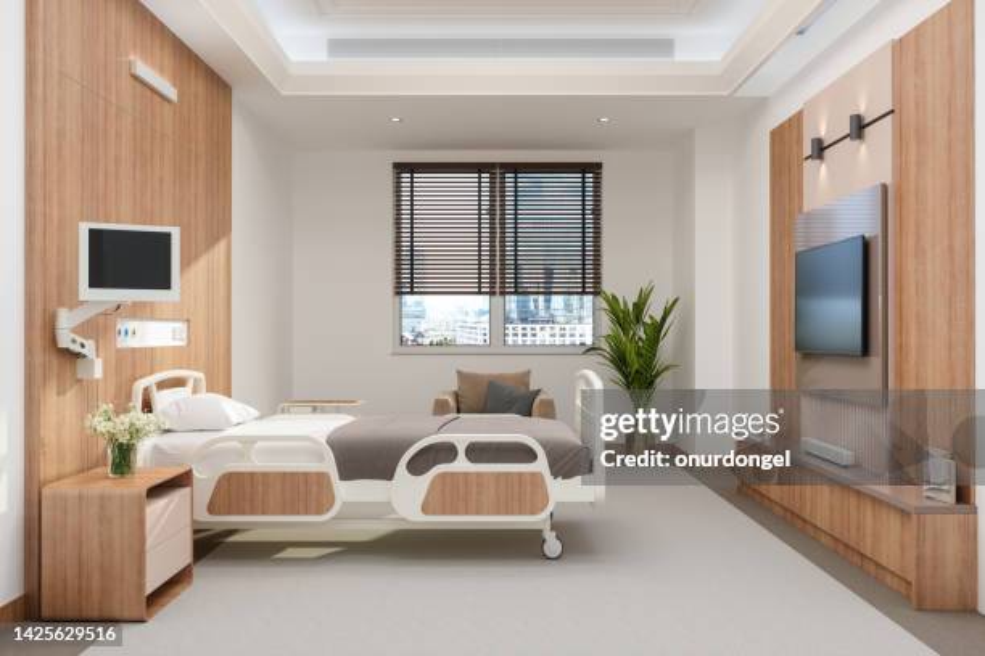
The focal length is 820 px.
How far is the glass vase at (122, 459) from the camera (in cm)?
353.7
